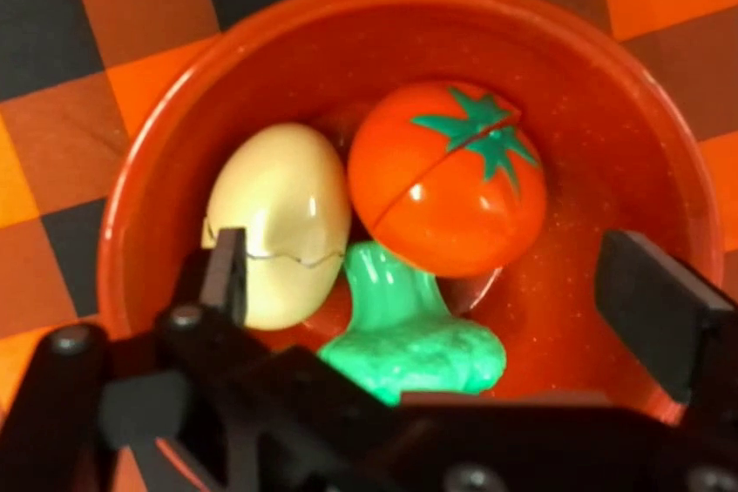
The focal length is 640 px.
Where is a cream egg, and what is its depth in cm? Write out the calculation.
Pixel: (280, 188)
Edges: (207, 211), (346, 241)
Size in the image = √((346 − 207)² + (241 − 211)²) = 142 px
Actual size ≈ 4.3 cm
Depth = focal length × actual size ÷ size in the image = 640 × 4.3 ÷ 142 = 19.4 cm
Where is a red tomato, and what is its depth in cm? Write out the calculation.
Pixel: (447, 185)
Edges: (403, 87), (487, 272)
Size in the image = √((487 − 403)² + (272 − 87)²) = 203 px
Actual size ≈ 5.7 cm
Depth = focal length × actual size ÷ size in the image = 640 × 5.7 ÷ 203 = 18.0 cm
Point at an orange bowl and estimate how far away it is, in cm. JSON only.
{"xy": [365, 36], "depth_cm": 18.2}
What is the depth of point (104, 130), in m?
0.222
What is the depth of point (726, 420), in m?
0.085
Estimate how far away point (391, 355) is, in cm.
18.2
